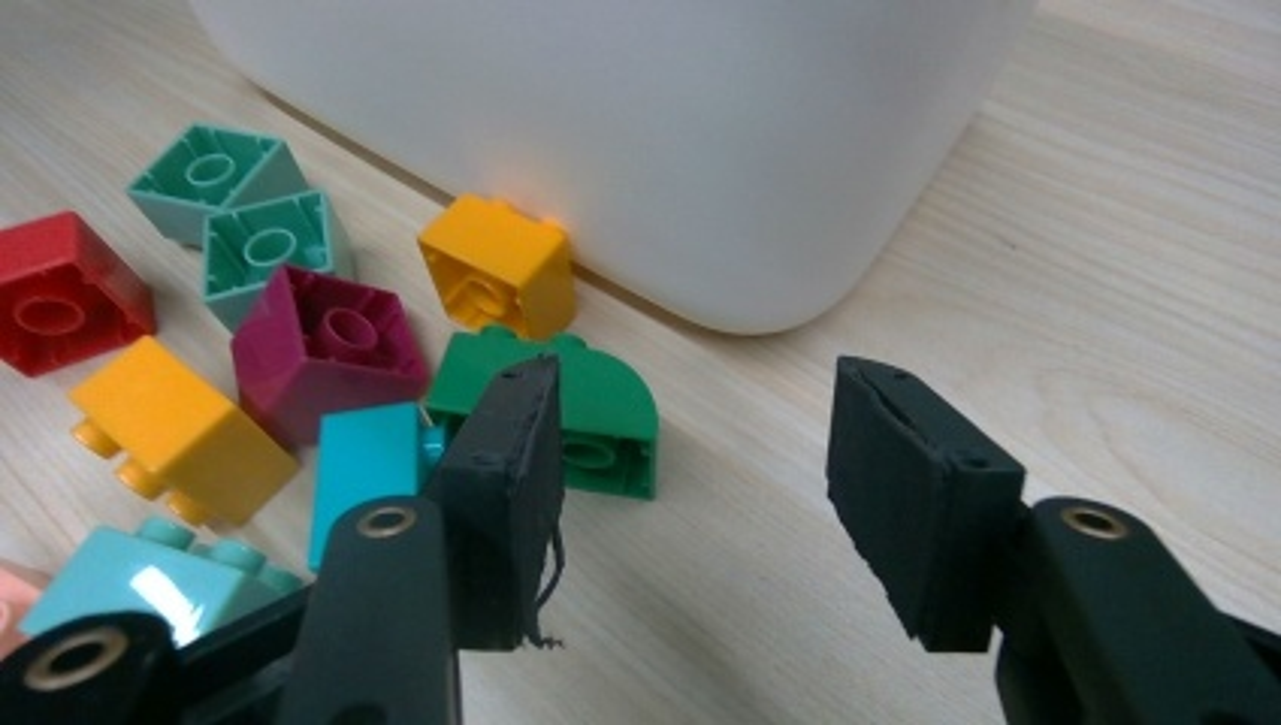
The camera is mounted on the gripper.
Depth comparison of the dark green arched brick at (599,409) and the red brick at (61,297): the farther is the red brick.
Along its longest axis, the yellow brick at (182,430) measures 44 mm.
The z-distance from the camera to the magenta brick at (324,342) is 153 mm.
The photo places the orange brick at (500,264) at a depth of 154 mm.
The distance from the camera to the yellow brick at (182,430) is 130 mm.
